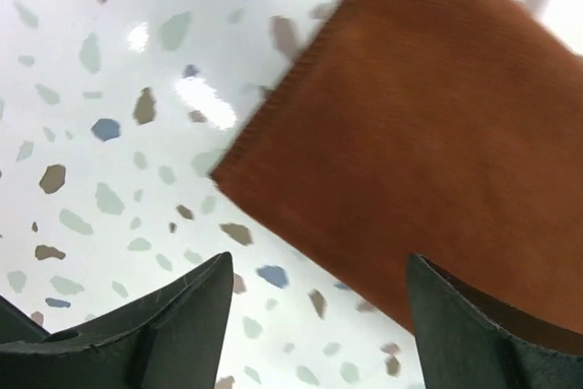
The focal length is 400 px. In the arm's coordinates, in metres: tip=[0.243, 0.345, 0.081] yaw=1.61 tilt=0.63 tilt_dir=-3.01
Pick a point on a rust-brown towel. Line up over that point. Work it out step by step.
Rust-brown towel: at (434, 128)
Going straight down, the gripper lands at: (327, 222)
Offset right in the picture ~ 0.051 m
Offset up in the picture ~ 0.047 m
Picture right, in the arm's axes = (cos(yaw), sin(yaw)) = (cos(1.61), sin(1.61)) = (-0.039, 0.999)
Picture up, in the arm's axes = (-sin(yaw), cos(yaw)) = (-0.999, -0.039)
Move = offset right * picture right + offset up * picture up = 0.051 * (-0.039, 0.999) + 0.047 * (-0.999, -0.039) = (-0.049, 0.049) m
Goal = tip + move = (0.243, 0.345) + (-0.049, 0.049) = (0.194, 0.394) m
Length of the move = sqrt((-0.049)**2 + 0.049**2) = 0.069 m
Lined up before the move (within 0.02 m)? 0.069 >= 0.02, so no
